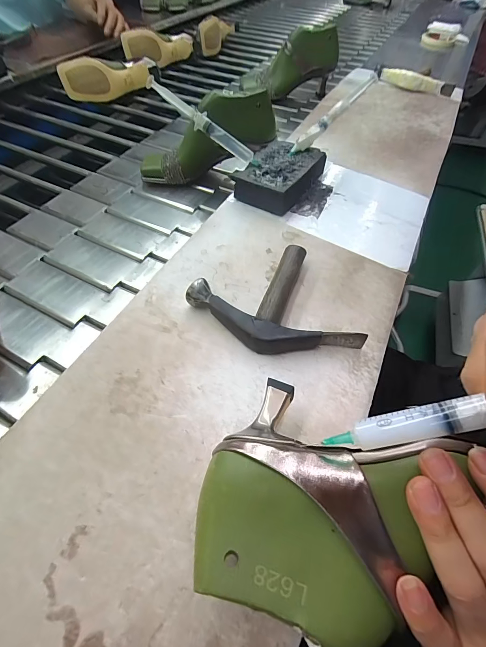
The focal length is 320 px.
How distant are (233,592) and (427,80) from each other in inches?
35.67

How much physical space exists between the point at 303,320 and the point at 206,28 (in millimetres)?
1052

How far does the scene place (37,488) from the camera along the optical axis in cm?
22.6

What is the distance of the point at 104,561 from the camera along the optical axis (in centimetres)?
20.3

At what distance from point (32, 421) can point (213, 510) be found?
17.1cm

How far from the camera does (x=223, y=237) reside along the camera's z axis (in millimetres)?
388

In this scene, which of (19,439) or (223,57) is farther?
(223,57)

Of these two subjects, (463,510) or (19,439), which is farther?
(19,439)

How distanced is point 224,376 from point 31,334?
245 mm

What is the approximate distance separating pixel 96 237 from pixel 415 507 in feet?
1.598

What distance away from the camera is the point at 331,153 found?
512mm

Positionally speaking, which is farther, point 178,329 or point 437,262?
point 437,262

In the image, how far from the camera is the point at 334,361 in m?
0.294

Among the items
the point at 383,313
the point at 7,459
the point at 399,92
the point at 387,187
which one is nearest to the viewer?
the point at 7,459

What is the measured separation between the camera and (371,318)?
32.3cm

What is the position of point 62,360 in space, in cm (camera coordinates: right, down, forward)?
(-19.9, 4.1, 34.8)

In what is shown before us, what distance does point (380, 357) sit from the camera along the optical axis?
0.298 m

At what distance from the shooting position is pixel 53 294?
1.315 feet

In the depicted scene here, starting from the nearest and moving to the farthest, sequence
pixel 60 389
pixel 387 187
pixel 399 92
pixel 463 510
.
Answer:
pixel 463 510 → pixel 60 389 → pixel 387 187 → pixel 399 92

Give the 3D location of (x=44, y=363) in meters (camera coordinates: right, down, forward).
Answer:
(-0.216, 0.044, 0.345)

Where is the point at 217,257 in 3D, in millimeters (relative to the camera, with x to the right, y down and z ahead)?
(-29, -77, 369)

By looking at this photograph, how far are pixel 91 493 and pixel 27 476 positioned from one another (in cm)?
5.0

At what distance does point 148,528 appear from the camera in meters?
0.215
